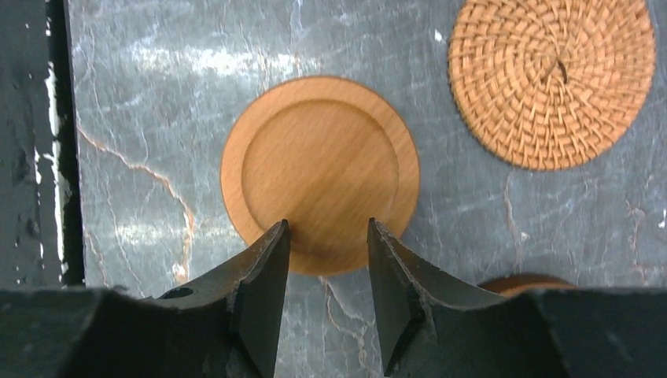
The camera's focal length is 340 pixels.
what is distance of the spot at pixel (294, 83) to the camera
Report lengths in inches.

5.5 in

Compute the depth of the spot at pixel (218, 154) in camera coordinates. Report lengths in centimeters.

15.4 cm

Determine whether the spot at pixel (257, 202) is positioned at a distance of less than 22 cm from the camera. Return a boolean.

True

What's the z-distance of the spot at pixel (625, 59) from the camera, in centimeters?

15.7 cm

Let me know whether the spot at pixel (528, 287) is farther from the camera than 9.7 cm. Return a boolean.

True

